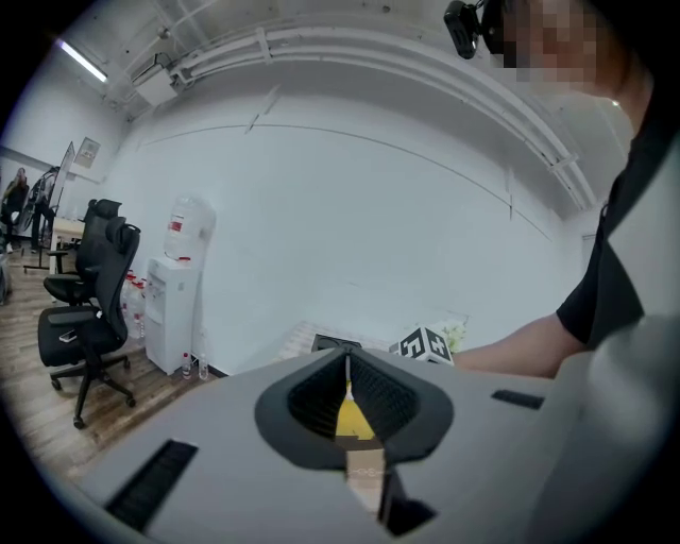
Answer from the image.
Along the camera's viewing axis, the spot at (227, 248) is 40.0 in out.
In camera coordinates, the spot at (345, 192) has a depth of 40.3 in.
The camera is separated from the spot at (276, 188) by 40.3 in.
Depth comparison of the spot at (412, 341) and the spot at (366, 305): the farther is the spot at (366, 305).
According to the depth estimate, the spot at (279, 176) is 40.3 in from the camera.
